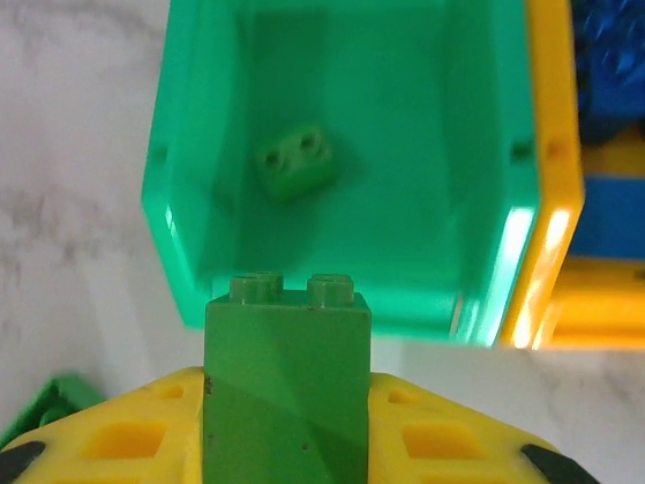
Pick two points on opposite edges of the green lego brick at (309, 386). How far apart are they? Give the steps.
Real size ≈ 2.9 cm
Edges: (205, 385), (370, 388)
Size in the image = √((370 - 205)² + (388 - 385)²) = 165 px
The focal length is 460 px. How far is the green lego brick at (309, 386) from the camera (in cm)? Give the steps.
Distance from the camera = focal length · real size / size in the image = 460 · 2.9 / 165 = 8.1 cm
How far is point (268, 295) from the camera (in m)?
0.09
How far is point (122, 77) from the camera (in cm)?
25.1
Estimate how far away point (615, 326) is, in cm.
15.6
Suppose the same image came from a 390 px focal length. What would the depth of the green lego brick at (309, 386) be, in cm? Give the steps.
Distance from the camera = focal length · real size / size in the image = 390 · 2.9 / 165 = 6.9 cm
